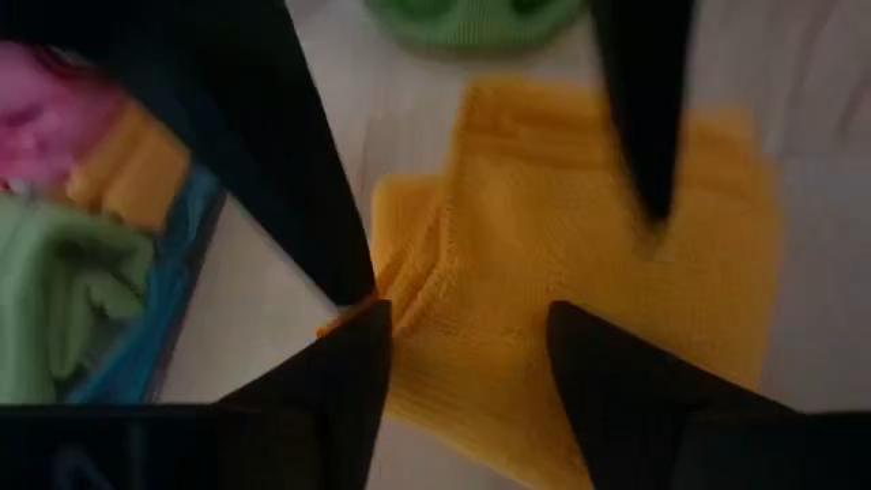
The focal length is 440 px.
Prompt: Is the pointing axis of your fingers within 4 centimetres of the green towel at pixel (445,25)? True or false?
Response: false

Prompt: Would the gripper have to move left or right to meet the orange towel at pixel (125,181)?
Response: left

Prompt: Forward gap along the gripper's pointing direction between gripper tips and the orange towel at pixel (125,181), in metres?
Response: about 0.116 metres

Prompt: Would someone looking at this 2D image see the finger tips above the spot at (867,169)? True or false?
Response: false

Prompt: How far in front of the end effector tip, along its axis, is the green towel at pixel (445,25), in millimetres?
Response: about 128 millimetres

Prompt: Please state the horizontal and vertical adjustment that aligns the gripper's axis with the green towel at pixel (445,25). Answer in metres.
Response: 0.007 metres left, 0.083 metres up

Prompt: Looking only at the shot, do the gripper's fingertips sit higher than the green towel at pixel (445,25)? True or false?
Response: false

